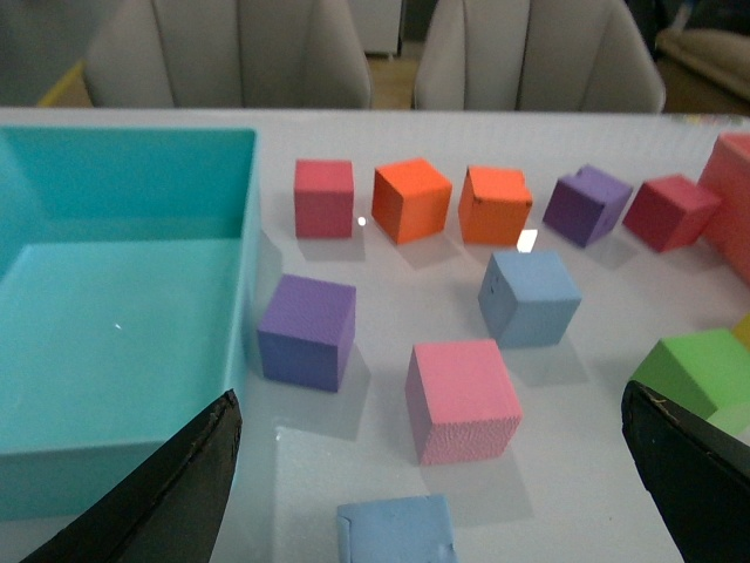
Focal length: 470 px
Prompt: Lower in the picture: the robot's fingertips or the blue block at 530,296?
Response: The robot's fingertips

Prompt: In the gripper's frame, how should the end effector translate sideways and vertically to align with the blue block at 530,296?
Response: Right 113 millimetres; down 118 millimetres

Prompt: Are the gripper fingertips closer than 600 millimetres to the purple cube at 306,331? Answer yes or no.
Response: Yes

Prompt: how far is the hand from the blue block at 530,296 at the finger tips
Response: 287 millimetres

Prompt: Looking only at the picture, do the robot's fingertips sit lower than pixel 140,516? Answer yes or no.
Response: No

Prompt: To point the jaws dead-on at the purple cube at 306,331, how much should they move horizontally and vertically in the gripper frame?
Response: Left 55 millimetres; down 117 millimetres

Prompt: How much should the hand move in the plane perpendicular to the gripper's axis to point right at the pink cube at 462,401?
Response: Right 46 millimetres; down 137 millimetres

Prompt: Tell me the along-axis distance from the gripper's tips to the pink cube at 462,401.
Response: 139 millimetres

